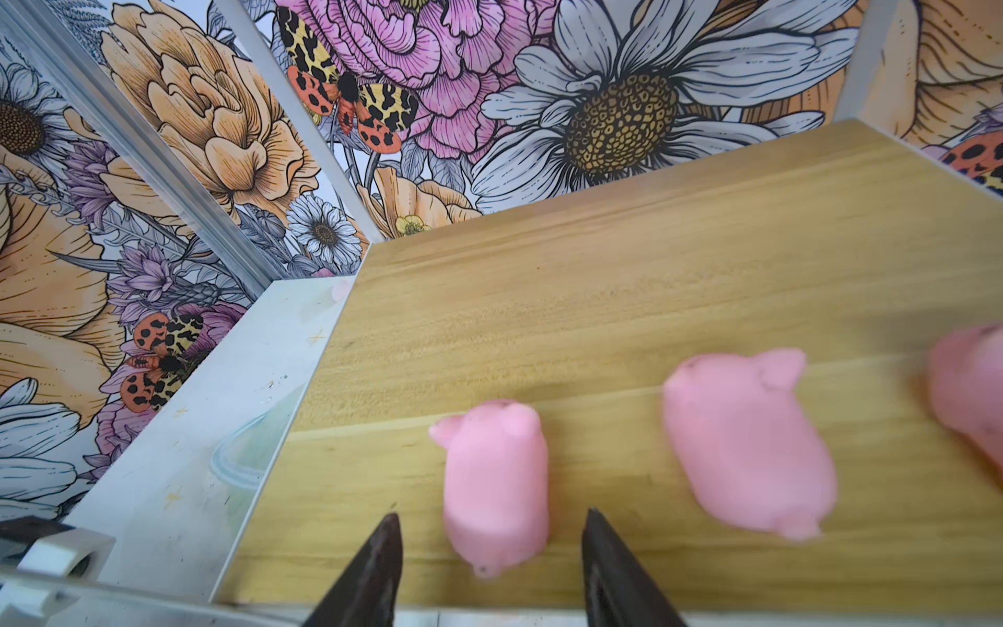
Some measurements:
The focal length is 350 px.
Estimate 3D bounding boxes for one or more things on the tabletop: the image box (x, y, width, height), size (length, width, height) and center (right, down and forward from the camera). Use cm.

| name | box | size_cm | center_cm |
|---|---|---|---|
| pink pig toy | [663, 349, 174, 192] | [3.8, 3.2, 2.7] | [6.0, 3.3, 9.0] |
| pink pig toy | [429, 400, 120, 178] | [3.6, 3.1, 2.8] | [0.1, 4.7, 9.9] |

